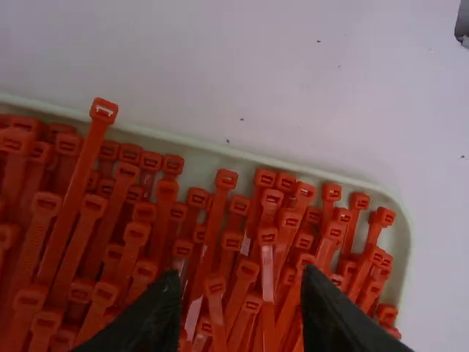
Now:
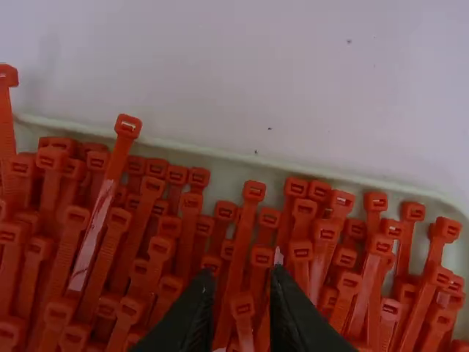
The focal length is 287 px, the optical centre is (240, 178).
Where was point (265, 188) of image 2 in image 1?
[237, 177]
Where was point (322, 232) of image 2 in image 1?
[287, 220]
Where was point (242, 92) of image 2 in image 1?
[216, 82]
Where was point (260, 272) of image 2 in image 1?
[229, 255]
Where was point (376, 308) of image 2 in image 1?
hidden
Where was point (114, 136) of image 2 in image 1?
[88, 120]
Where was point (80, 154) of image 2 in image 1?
[46, 136]
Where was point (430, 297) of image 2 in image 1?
[367, 272]
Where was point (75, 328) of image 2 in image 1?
[47, 314]
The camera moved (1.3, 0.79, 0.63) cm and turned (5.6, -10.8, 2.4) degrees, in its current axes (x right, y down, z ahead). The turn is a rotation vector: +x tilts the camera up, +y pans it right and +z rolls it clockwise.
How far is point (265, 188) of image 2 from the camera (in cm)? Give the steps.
Match in image 1: (237, 177)
Lens distortion: small
Corrected for the turn = (237, 177) rotated by (-5.6, 10.8, -2.4) degrees = (292, 204)
Shift in x = 292 − 265 = 27 px
Pixels from centre = 292 − 240 = 52 px
Depth = (focal length × move right − pixels from centre × move ahead) ÷ shift = (287 × 1.3 − 52 × 0.63) ÷ 27 = (373.1 − 32.76) ÷ 27 = 340.34 ÷ 27 = 12.6 cm
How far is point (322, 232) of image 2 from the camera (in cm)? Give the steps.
Match in image 1: (287, 220)
Lens distortion: small
Corrected for the turn = (287, 220) rotated by (-5.6, 10.8, -2.4) degrees = (349, 249)
Shift in x = 349 − 322 = 27 px
Pixels from centre = 349 − 240 = 109 px
Depth = (focal length × move right − pixels from centre × move ahead) ÷ shift = (287 × 1.3 − 109 × 0.63) ÷ 27 = (373.1 − 68.67) ÷ 27 = 304.43 ÷ 27 = 11.3 cm
